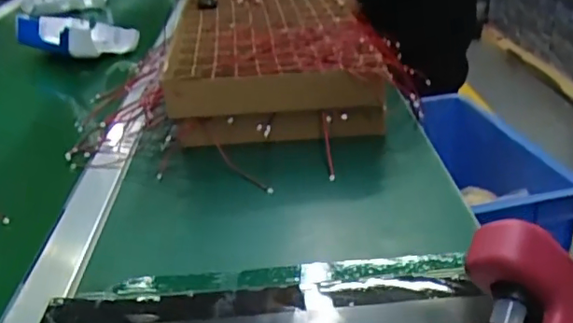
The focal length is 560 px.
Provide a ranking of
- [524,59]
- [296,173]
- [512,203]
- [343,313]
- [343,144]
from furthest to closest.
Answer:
[524,59]
[512,203]
[343,144]
[296,173]
[343,313]

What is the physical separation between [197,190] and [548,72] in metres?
2.334

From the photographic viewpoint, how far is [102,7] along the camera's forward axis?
53.17 inches

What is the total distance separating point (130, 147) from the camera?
66.8cm

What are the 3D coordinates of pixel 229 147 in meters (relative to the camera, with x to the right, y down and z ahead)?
(-0.066, -0.017, 0.650)

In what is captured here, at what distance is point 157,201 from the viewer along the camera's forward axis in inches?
23.03

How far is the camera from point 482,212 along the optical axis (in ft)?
2.632

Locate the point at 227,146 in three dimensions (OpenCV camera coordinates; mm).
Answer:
(-69, -18, 654)

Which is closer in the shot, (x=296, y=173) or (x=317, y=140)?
(x=296, y=173)

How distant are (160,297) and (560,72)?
2.466m

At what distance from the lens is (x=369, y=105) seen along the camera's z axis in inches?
25.30

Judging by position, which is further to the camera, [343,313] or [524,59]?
[524,59]

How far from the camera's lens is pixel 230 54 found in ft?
2.255

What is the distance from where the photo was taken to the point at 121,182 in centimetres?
59.6

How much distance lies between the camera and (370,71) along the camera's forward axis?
2.028 ft

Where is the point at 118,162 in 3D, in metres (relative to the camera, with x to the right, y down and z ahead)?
(-0.190, 0.001, 0.641)

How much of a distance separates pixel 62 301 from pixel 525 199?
0.658m

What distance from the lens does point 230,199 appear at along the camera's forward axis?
22.99 inches

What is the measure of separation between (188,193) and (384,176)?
20.7 centimetres

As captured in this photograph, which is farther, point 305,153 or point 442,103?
point 442,103

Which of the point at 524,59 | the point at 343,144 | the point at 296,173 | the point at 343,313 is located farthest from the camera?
the point at 524,59

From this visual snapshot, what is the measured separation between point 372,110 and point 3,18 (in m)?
1.037

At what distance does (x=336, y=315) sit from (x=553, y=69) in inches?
96.33
